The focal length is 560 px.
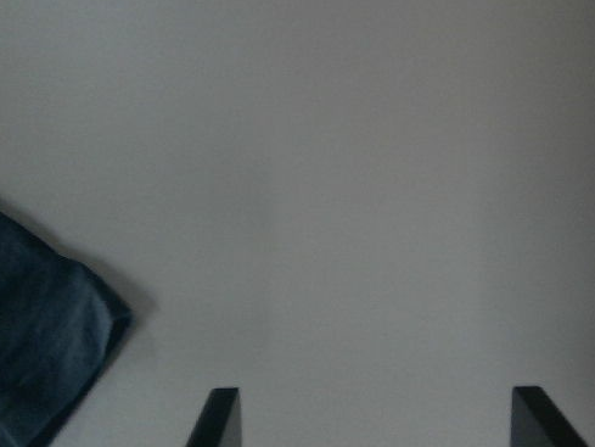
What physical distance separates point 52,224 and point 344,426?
0.608ft

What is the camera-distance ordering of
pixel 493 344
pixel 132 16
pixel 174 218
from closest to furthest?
1. pixel 493 344
2. pixel 174 218
3. pixel 132 16

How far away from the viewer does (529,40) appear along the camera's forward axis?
315mm

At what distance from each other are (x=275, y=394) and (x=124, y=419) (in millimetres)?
72

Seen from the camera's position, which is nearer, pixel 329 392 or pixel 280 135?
pixel 329 392

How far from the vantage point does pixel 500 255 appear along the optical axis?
0.283m

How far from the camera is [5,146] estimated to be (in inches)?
12.81

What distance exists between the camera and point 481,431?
0.858 feet

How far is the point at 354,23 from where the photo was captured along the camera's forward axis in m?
0.328

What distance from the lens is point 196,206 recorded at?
0.307 m

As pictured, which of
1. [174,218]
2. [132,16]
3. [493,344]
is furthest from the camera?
[132,16]

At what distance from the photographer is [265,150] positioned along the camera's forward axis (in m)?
0.311

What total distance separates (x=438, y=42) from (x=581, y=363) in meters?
0.190

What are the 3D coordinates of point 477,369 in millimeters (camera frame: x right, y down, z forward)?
(87, 70, 269)

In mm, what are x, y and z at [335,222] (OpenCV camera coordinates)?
(20, -1, 297)

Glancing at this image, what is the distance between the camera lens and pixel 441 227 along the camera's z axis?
0.290 m

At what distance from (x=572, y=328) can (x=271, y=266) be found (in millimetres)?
153

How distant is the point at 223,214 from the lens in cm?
30.4

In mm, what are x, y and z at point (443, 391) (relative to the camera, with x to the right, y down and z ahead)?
(70, 80, 268)

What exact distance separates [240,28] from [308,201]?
0.116 m

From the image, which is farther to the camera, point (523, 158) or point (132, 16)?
point (132, 16)

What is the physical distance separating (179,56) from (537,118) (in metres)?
0.207
